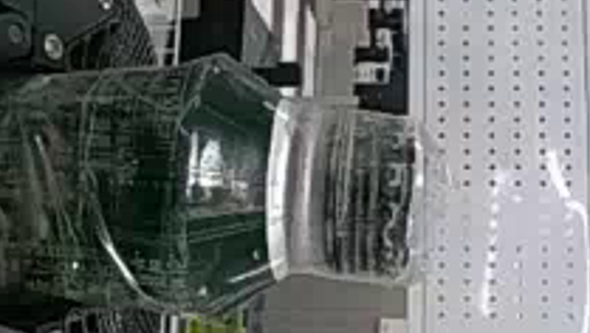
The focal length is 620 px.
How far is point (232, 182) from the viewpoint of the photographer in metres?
0.119

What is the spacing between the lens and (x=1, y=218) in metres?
0.132

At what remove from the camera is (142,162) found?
120 mm

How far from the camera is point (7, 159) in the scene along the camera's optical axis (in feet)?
0.430

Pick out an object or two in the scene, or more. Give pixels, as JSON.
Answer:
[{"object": "clear bottle", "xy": [74, 184]}]

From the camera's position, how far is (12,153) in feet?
0.429

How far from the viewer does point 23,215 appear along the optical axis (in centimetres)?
13.0

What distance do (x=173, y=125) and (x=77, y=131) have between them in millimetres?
21

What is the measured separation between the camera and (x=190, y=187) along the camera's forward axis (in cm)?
11.8

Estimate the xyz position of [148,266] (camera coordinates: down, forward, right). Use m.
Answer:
(0.020, 0.123, -0.028)

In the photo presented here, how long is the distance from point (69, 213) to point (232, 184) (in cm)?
3.4

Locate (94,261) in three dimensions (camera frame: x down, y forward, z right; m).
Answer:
(0.019, 0.127, -0.039)

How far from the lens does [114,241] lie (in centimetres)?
12.4
